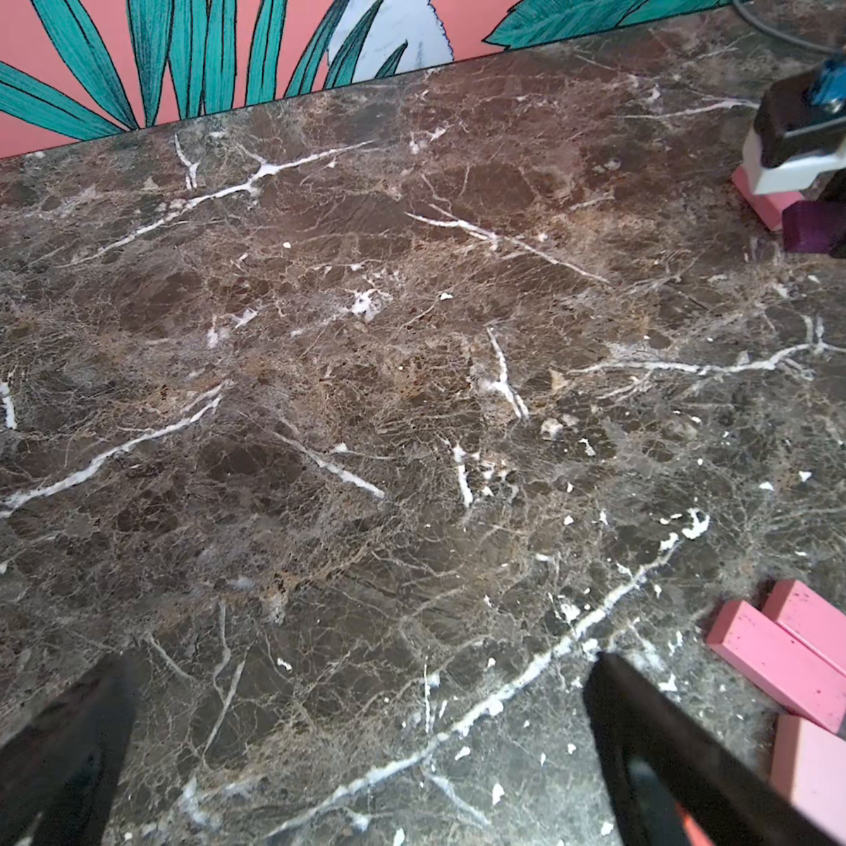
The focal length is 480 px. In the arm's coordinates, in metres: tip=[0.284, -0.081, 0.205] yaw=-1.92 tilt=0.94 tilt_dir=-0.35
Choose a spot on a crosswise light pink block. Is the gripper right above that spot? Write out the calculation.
Crosswise light pink block: at (818, 765)
Where the gripper would land: (358, 673)
Offset right in the picture ≈ 0.227 m
Offset up in the picture ≈ -0.039 m
Picture right, in the arm's axes = (cos(yaw), sin(yaw)) = (cos(-1.92), sin(-1.92)) = (-0.342, -0.940)
Picture up, in the arm's axes = (-sin(yaw), cos(yaw)) = (0.940, -0.342)
Move = offset right × picture right + offset up × picture up = 0.227 × (-0.342, -0.940) + (-0.039) × (0.940, -0.342) = (-0.114, -0.200) m
Goal = tip + move = (0.284, -0.081) + (-0.114, -0.200) = (0.170, -0.281) m
Distance to move = √((-0.114)² + (-0.200)²) = 0.230 m
Lined up (within 0.02 m)? 0.230 ≥ 0.02, so no
